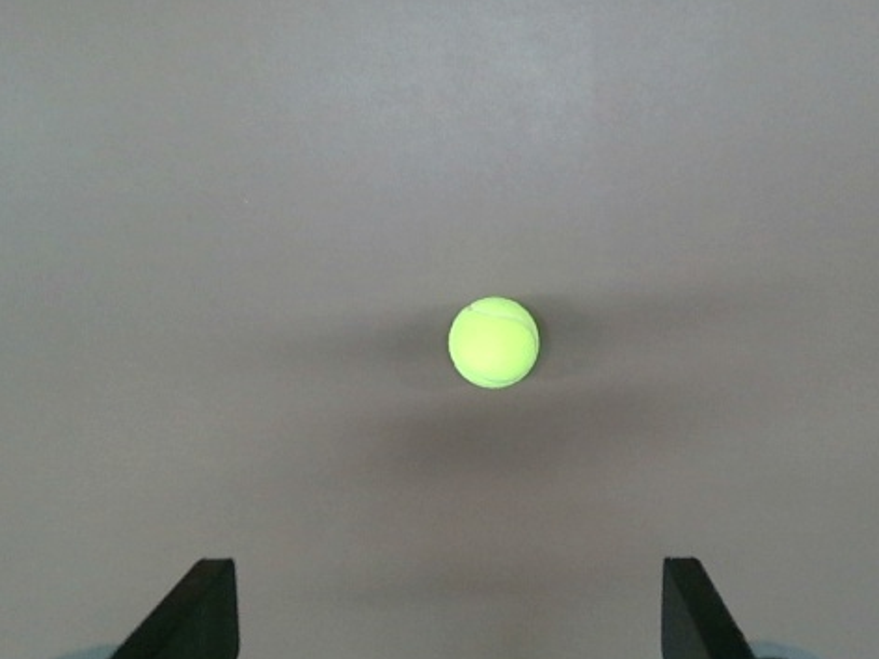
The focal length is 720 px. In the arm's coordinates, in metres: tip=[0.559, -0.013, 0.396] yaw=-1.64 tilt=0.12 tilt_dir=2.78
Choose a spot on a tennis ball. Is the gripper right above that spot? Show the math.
Tennis ball: at (494, 343)
Going straight down, the gripper lands at: (502, 275)
Offset right in the image ≈ -0.003 m
Offset up in the image ≈ -0.031 m
Image right, in the arm's axes = (cos(yaw), sin(yaw)) = (cos(-1.64), sin(-1.64)) = (-0.069, -0.998)
Image up, in the arm's axes = (-sin(yaw), cos(yaw)) = (0.998, -0.069)
Move = offset right × image right + offset up × image up = -0.003 × (-0.069, -0.998) + (-0.031) × (0.998, -0.069) = (-0.031, 0.005) m
Goal = tip + move = (0.559, -0.013) + (-0.031, 0.005) = (0.528, -0.008) m
Length of the move = √((-0.031)² + 0.005²) = 0.031 m
Lined up (within 0.02 m)? 0.031 ≥ 0.02, so no
